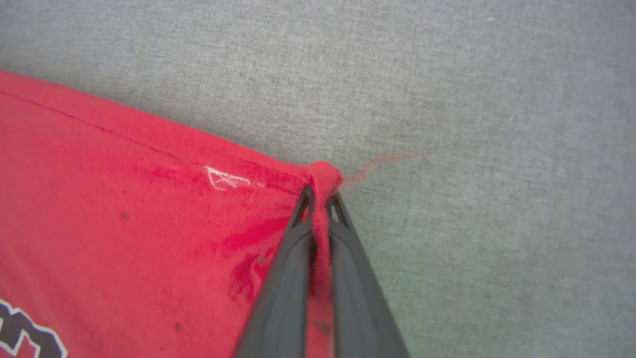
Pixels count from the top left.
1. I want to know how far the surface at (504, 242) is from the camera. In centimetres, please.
Roughly 11.2 centimetres.
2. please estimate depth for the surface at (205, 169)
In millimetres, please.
Roughly 116 millimetres.
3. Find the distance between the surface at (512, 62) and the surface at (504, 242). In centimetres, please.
Roughly 8.8 centimetres.
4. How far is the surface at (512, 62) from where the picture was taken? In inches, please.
Roughly 4.6 inches.
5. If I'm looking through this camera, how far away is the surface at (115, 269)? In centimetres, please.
Roughly 12.0 centimetres.
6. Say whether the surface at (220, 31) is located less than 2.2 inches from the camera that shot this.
No.
